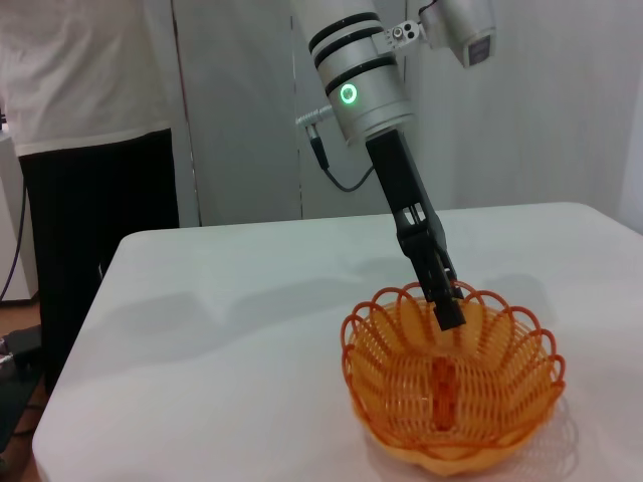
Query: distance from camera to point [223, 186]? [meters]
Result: 1.81
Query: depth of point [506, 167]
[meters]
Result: 1.08
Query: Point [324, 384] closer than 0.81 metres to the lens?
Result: yes
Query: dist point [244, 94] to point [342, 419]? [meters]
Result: 1.49
